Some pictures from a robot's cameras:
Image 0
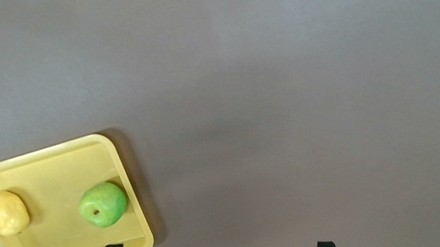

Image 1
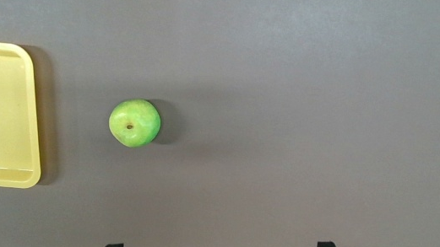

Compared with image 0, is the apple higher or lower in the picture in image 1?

Higher.

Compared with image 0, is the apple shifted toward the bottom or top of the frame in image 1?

Top.

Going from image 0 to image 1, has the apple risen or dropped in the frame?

Risen.

